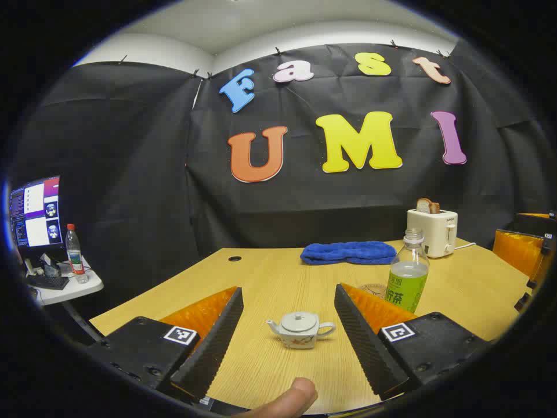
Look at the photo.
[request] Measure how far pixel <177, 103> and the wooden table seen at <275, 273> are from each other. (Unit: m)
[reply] Approx. 1.171 metres
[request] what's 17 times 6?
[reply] 102
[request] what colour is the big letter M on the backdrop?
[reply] The M is yellow.
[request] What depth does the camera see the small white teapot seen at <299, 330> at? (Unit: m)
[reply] Approx. 0.192 metres
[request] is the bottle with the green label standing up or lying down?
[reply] standing upright
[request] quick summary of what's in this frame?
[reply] A fisheye view of a wooden table between two gripper jaws, with a small teapot, a drink bottle, a bundled cloth and a toaster in front of a black backdrop with letters on it.
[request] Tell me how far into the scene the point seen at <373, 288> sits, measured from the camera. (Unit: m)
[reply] Approx. 0.360 metres
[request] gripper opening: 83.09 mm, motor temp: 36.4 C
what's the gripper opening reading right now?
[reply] 83.09 mm
